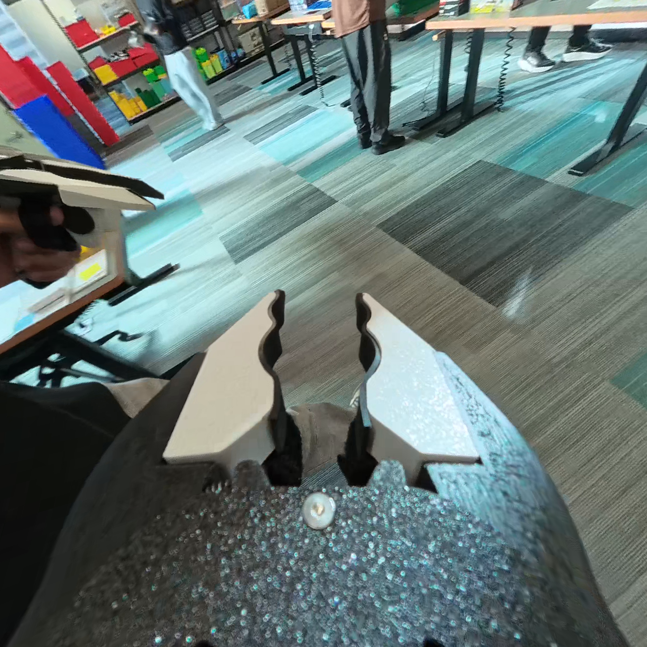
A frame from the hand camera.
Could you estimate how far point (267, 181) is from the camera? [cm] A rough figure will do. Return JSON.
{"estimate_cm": 262}
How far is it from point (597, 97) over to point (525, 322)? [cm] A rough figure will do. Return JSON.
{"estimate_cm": 211}
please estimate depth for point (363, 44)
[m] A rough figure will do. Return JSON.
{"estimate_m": 1.82}
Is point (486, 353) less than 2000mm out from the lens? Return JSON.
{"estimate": true}
